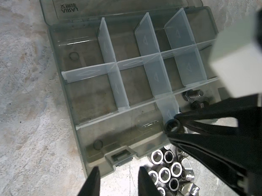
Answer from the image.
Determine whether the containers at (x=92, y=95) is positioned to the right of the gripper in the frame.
no

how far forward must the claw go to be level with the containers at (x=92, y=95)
14.8 cm

